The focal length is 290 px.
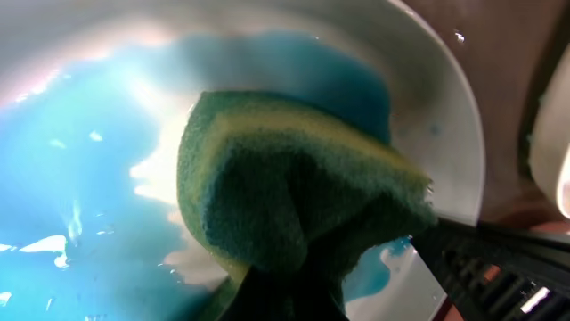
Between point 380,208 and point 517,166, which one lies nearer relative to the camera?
point 380,208

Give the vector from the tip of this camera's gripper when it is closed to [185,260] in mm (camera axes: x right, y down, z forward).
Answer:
(-33, 0, 3)

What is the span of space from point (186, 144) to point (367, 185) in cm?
5.4

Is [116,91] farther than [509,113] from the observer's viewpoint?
No

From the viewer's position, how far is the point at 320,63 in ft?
0.285

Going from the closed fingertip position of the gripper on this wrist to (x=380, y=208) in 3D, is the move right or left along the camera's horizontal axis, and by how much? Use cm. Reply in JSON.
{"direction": "right", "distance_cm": 3.0}

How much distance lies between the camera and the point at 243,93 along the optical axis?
0.083 m

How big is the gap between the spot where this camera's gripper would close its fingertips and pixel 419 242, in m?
0.072

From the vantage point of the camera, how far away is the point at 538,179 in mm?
145

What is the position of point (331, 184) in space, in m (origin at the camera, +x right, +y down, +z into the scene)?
(0.013, 0.006, 0.081)

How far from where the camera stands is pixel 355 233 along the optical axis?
0.292 feet

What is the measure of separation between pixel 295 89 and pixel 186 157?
0.125 feet

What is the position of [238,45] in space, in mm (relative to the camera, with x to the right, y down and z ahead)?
(-13, -31, 77)

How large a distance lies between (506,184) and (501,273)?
0.215 ft

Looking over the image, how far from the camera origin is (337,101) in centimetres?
9.5

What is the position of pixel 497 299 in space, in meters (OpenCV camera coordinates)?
(0.082, 0.054, 0.111)

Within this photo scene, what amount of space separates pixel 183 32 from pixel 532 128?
163 mm

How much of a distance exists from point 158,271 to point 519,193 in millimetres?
194

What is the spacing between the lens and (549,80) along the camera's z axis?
0.452 feet

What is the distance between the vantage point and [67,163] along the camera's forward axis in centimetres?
7.5

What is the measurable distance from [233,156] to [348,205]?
36mm

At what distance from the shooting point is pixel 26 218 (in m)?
0.075

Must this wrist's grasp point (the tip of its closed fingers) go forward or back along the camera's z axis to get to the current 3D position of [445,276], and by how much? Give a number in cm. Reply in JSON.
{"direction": "forward", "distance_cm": 2.6}

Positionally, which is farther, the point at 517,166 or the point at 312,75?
the point at 517,166

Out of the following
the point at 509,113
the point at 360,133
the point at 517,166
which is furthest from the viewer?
the point at 517,166

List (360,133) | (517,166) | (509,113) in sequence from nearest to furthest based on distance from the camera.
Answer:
(360,133) < (509,113) < (517,166)

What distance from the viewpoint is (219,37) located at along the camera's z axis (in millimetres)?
74
